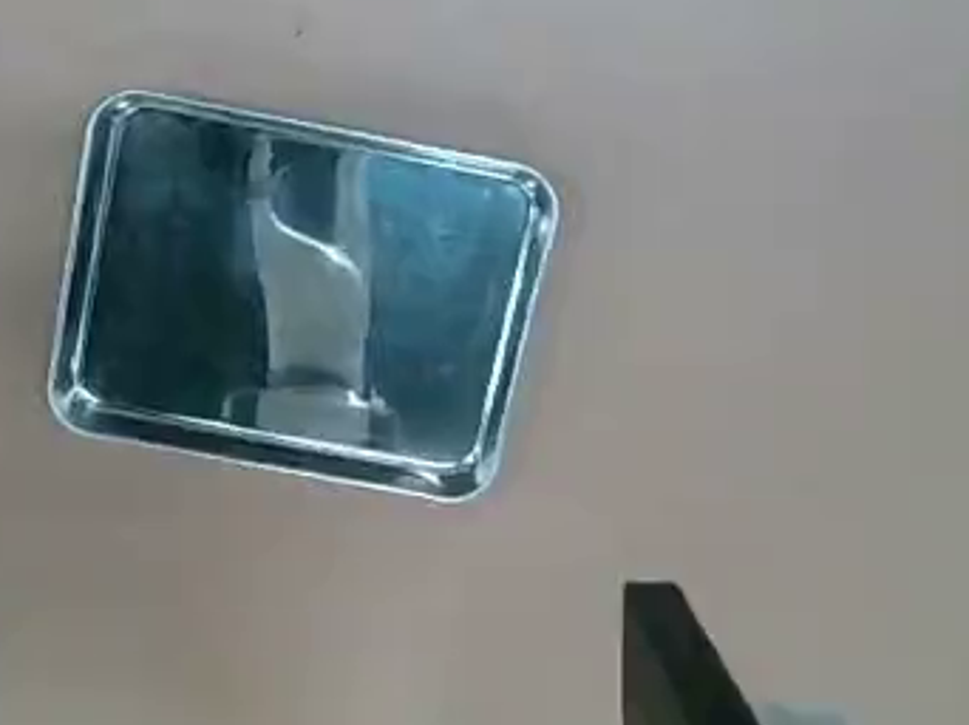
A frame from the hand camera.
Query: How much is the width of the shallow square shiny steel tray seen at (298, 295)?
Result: 0.266 meters
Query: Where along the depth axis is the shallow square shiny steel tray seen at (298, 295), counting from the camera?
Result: 0.635 meters
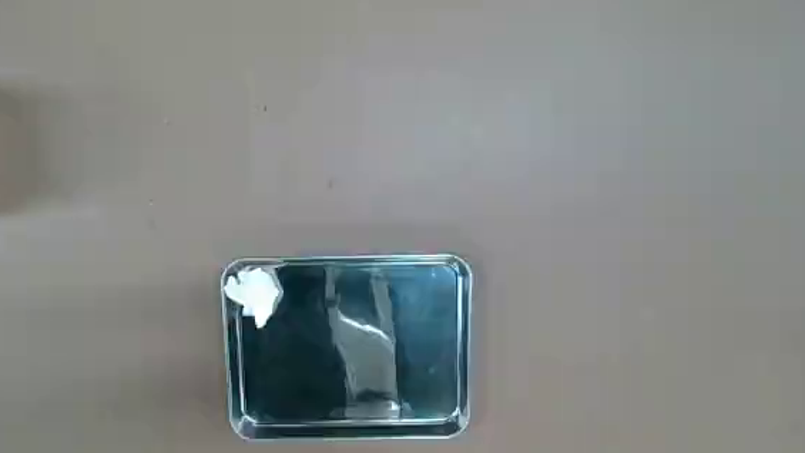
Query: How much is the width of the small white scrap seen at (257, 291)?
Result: 0.055 meters
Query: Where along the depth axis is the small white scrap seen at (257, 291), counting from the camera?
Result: 0.597 meters
